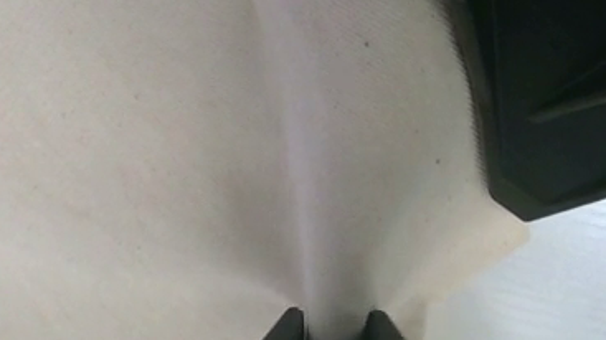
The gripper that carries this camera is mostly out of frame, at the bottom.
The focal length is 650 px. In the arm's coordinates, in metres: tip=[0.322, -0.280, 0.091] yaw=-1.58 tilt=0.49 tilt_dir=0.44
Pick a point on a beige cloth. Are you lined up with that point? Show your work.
Beige cloth: at (136, 91)
Spot straight below the gripper: (342, 307)
Error right in the image ≈ -0.071 m
Error up in the image ≈ 0.041 m
Image right, in the arm's axes = (cos(yaw), sin(yaw)) = (cos(-1.58), sin(-1.58)) = (-0.009, -1.000)
Image up, in the arm's axes = (-sin(yaw), cos(yaw)) = (1.000, -0.009)
Move = error right × image right + error up × image up = -0.071 × (-0.009, -1.000) + 0.041 × (1.000, -0.009) = (0.042, 0.071) m
Goal = tip + move = (0.322, -0.280) + (0.042, 0.071) = (0.364, -0.209) m
Length of the move = √(0.042² + 0.071²) = 0.082 m
Lined up (within 0.02 m)? 0.082 ≥ 0.02, so no
